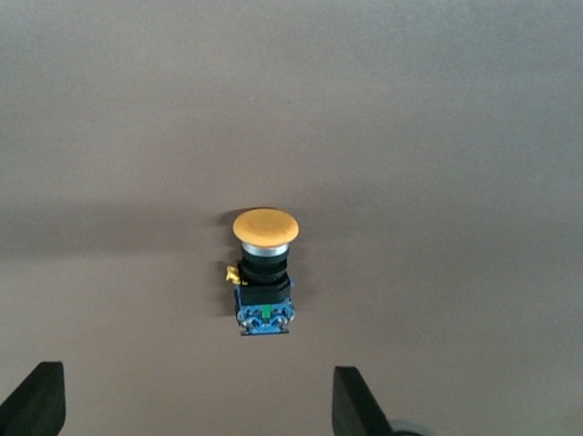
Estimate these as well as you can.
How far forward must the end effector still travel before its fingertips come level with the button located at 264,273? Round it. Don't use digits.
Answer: eleven centimetres
